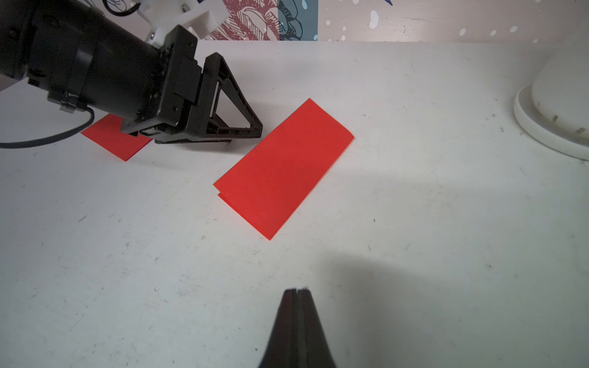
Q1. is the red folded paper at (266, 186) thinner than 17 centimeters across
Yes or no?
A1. yes

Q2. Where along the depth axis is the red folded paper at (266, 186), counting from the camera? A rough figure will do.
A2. Roughly 21 centimeters from the viewpoint.

